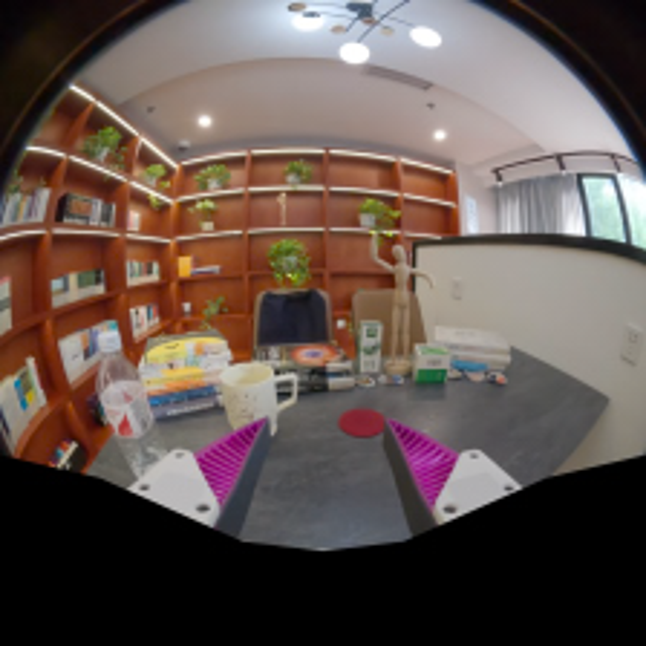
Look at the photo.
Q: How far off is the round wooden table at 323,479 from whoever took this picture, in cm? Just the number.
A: not in frame
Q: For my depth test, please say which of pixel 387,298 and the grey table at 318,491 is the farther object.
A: pixel 387,298
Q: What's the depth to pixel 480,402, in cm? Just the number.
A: 44.9
